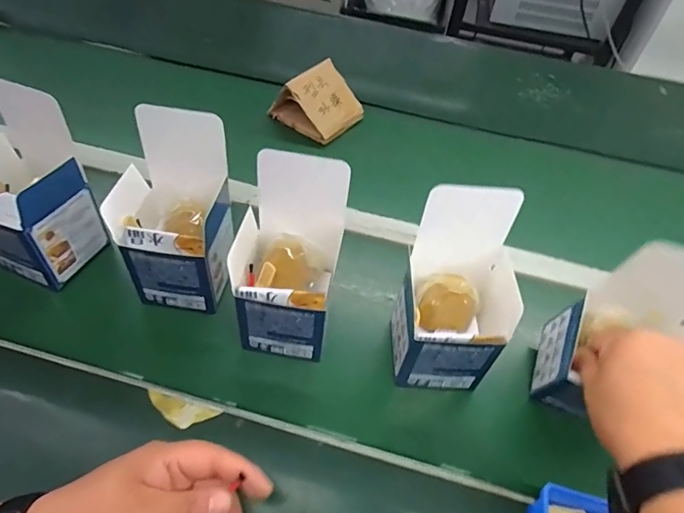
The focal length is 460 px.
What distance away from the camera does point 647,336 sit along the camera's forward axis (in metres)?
0.308

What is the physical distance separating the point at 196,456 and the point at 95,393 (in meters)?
0.141

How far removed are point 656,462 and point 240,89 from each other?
92.6 cm

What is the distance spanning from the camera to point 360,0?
8.243 feet

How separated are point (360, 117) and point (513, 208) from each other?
41.5cm

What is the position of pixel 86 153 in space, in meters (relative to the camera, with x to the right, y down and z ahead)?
(-0.333, -0.134, 0.597)

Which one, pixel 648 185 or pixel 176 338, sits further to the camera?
pixel 648 185

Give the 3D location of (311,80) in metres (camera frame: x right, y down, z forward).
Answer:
(-0.045, -0.263, 0.682)

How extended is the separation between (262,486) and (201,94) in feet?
2.770

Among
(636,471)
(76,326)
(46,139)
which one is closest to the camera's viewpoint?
(636,471)

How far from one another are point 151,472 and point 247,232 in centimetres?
20.3

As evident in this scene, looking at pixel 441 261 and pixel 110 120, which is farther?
pixel 110 120

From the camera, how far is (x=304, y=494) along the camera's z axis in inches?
14.95

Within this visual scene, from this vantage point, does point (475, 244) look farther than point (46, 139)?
No

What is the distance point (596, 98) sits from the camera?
2.892ft

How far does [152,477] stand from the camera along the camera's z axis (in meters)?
0.311

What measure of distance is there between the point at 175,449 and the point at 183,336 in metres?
0.205

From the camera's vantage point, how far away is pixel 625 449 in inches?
10.85

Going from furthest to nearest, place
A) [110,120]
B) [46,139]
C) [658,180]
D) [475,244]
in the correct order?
1. [110,120]
2. [658,180]
3. [46,139]
4. [475,244]

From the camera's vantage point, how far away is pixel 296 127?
73.7 centimetres

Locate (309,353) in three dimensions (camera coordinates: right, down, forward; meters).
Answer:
(-0.032, 0.096, 0.450)

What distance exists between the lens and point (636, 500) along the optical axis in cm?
26.0

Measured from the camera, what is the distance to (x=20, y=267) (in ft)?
1.524
